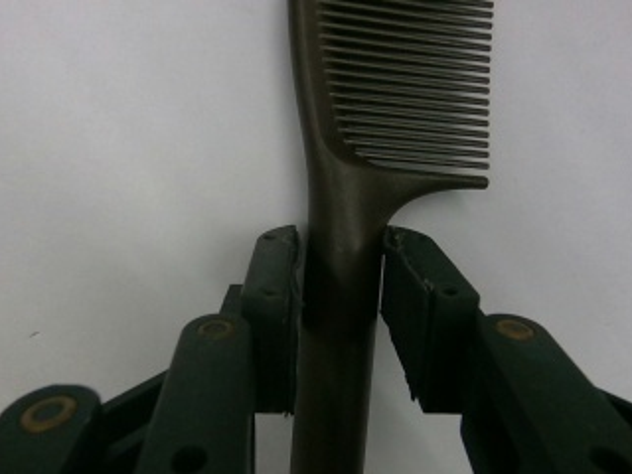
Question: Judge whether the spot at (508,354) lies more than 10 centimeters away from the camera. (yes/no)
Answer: No

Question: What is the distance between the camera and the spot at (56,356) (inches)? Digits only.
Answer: 4.1

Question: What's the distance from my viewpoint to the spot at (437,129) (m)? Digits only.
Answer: 0.094

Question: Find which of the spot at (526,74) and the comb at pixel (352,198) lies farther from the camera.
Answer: spot at (526,74)

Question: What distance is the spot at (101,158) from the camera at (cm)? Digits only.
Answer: 10.2

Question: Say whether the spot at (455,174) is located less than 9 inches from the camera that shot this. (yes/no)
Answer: Yes

